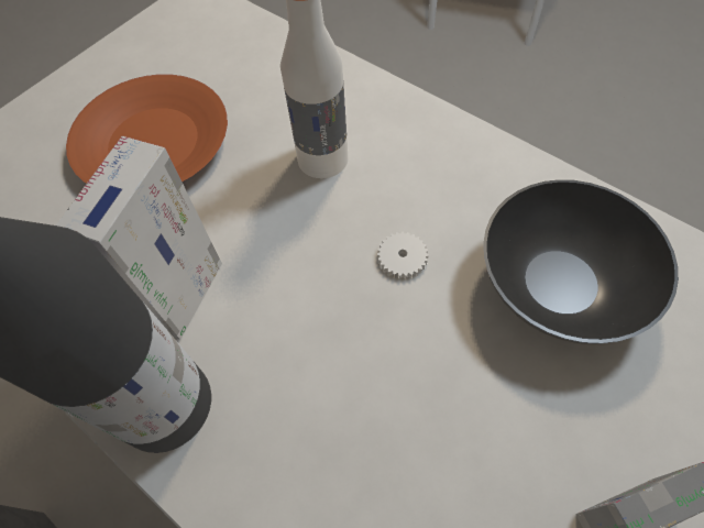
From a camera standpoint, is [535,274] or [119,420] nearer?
[119,420]

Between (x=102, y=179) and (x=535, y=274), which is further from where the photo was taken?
(x=535, y=274)

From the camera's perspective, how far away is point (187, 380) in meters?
0.440

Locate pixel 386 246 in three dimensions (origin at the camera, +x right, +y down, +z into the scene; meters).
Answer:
(0.036, -0.018, 0.569)

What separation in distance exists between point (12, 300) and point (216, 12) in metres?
0.645

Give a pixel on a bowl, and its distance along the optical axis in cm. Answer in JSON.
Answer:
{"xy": [580, 262], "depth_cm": 55.8}

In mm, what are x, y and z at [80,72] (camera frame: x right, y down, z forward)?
(-365, -259, 733)

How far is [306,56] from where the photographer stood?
49.1 centimetres

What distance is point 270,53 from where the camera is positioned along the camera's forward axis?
0.738 m

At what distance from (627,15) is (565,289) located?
2081 mm

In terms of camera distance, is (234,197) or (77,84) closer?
(234,197)

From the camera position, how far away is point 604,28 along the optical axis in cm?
211.4

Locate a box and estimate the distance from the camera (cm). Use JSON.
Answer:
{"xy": [147, 231], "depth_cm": 42.9}

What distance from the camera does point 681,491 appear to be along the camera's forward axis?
37.8 cm

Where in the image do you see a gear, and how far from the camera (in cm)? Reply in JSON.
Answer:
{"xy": [399, 263], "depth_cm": 55.9}

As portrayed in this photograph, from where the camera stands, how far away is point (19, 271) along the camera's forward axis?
265 millimetres

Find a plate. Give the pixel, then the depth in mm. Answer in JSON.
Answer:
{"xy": [151, 119], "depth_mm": 679}

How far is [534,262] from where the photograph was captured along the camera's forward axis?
0.560 meters

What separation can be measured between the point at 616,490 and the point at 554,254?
227mm

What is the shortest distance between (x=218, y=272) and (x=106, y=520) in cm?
105.8

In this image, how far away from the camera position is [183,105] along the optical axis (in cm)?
68.5
